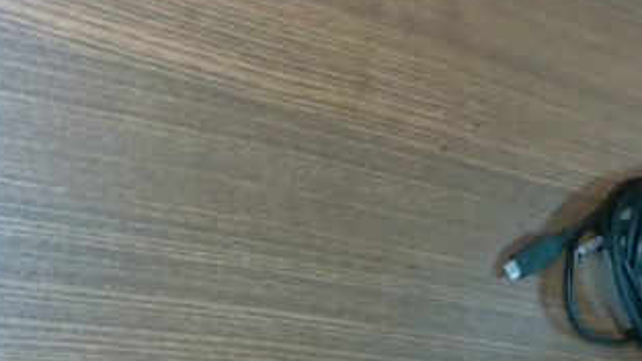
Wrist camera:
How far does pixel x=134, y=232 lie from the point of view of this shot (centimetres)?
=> 25.7cm
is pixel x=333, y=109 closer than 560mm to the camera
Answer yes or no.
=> yes
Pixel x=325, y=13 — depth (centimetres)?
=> 29.6cm
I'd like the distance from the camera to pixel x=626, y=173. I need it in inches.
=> 13.0in
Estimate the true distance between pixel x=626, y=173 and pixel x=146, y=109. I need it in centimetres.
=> 23.2cm
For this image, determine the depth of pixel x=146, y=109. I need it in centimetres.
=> 26.7cm
